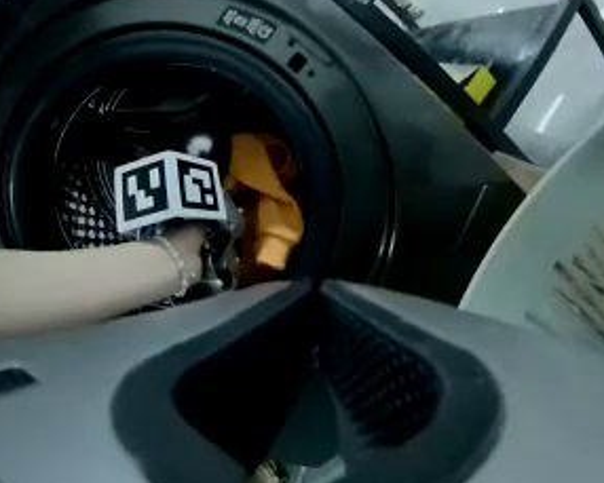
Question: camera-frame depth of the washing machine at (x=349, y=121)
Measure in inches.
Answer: 13 inches.

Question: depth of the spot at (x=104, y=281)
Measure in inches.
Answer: 10 inches.

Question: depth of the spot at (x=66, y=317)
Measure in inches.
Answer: 9 inches.

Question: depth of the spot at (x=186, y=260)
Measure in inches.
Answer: 13 inches.

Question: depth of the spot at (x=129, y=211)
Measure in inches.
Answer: 11 inches.

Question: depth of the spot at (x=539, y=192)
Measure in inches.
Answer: 7 inches.

